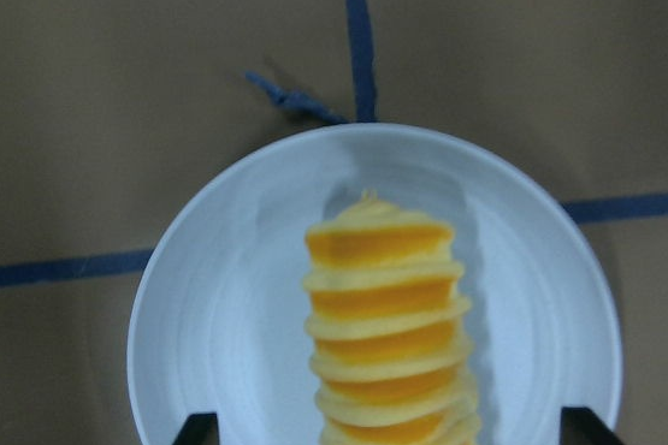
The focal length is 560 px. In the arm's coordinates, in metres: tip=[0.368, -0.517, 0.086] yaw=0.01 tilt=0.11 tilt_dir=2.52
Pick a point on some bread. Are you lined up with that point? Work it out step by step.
Bread: at (385, 340)
Going straight down, the gripper lands at: (387, 375)
Gap right in the image ≈ -0.001 m
Gap up in the image ≈ 0.012 m
Image right, in the arm's axes = (cos(yaw), sin(yaw)) = (cos(0.01), sin(0.01)) = (1.000, 0.010)
Image up, in the arm's axes = (-sin(yaw), cos(yaw)) = (-0.010, 1.000)
Move = gap right × image right + gap up × image up = -0.001 × (1.000, 0.010) + 0.012 × (-0.010, 1.000) = (-0.001, 0.012) m
Goal = tip + move = (0.368, -0.517) + (-0.001, 0.012) = (0.367, -0.505) m
Length of the move = √((-0.001)² + 0.012²) = 0.012 m
Lined up (within 0.02 m)? 0.012 < 0.02, so yes
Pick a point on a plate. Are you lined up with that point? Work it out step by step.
Plate: at (220, 316)
Going straight down, the gripper lands at: (387, 375)
Gap right in the image ≈ -0.075 m
Gap up in the image ≈ 0.012 m
Image right, in the arm's axes = (cos(yaw), sin(yaw)) = (cos(0.01), sin(0.01)) = (1.000, 0.010)
Image up, in the arm's axes = (-sin(yaw), cos(yaw)) = (-0.010, 1.000)
Move = gap right × image right + gap up × image up = -0.075 × (1.000, 0.010) + 0.012 × (-0.010, 1.000) = (-0.075, 0.011) m
Goal = tip + move = (0.368, -0.517) + (-0.075, 0.011) = (0.293, -0.506) m
Length of the move = √((-0.075)² + 0.011²) = 0.076 m
Lined up (within 0.02 m)? 0.076 ≥ 0.02, so no
